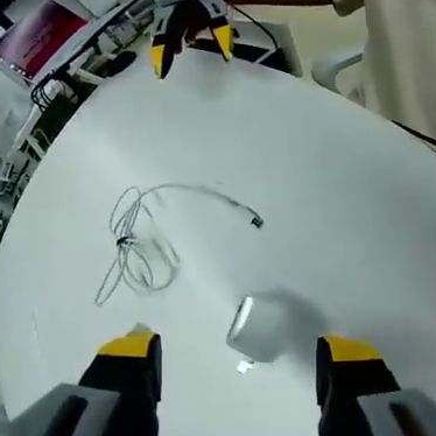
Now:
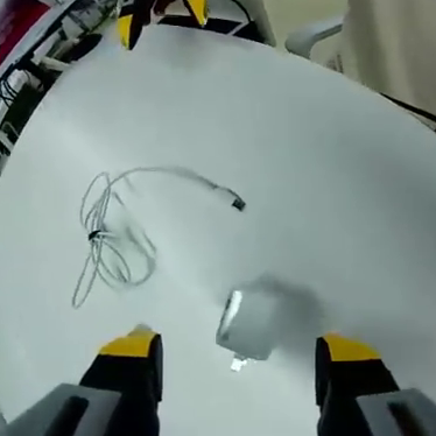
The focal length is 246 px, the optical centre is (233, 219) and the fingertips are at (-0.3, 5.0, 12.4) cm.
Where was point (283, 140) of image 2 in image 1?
[301, 165]
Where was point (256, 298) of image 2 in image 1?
[267, 306]
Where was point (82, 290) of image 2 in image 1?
[105, 290]
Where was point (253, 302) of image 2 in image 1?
[263, 308]
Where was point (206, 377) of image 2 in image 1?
[213, 377]
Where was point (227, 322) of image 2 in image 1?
[238, 325]
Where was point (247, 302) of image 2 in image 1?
[258, 308]
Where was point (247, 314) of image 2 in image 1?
[256, 318]
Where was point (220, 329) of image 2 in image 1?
[231, 332]
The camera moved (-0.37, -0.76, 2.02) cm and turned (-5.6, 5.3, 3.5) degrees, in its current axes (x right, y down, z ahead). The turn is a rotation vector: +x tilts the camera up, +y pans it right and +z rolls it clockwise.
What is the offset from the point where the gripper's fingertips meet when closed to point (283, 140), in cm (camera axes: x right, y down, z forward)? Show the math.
Match in image 1: (301, 165)
Lens distortion: small
Without the rotation = (301, 165) rotated by (5.6, -5.3, -3.5) degrees = (274, 137)
Parallax in x = 274 - 283 = -9 px, too small to triangulate
Estimated depth ≈ 18.7 cm
Right of the camera ≈ 4.0 cm
Down from the camera ≈ -6.3 cm
From the fingertips = (right, down, depth) - fingertips = (4.0, -6.3, 18.7) - (-0.3, 5.0, 12.4) = (4.3, -11.3, 6.3) cm
Between the fingers? no
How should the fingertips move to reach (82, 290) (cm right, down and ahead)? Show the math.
Match in image 1: (105, 290)
Lens distortion: too large to triangulate
Estimated depth ≈ 23.0 cm
Right of the camera ≈ -17.0 cm
Down from the camera ≈ 8.0 cm
From the fingertips = (right, down, depth) - fingertips = (-17.0, 8.0, 23.0) - (-0.3, 5.0, 12.4) = (-16.7, 3.0, 10.6) cm
Between the fingers? no
